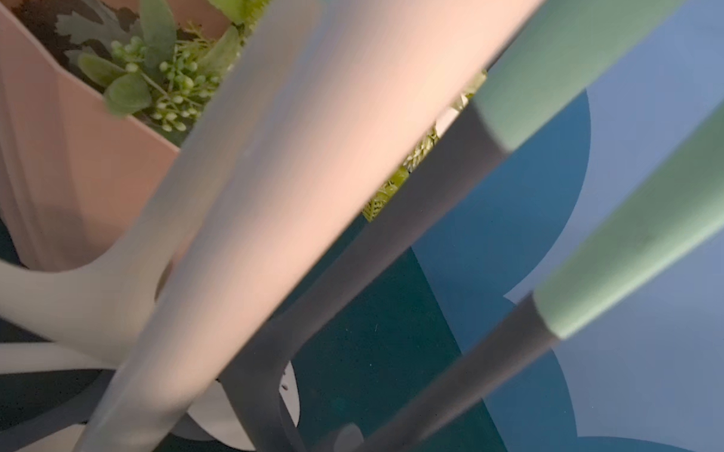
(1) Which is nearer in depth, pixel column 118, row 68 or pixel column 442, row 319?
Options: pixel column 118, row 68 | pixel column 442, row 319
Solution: pixel column 118, row 68
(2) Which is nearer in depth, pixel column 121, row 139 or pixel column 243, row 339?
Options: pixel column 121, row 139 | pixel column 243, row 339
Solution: pixel column 243, row 339
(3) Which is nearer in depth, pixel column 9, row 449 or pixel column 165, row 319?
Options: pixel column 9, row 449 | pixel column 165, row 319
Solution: pixel column 165, row 319
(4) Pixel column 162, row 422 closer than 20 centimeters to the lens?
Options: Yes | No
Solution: Yes
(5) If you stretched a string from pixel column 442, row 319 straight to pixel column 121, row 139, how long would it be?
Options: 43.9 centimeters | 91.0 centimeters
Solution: 43.9 centimeters
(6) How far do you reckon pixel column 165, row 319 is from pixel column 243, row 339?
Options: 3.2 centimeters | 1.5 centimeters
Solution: 1.5 centimeters
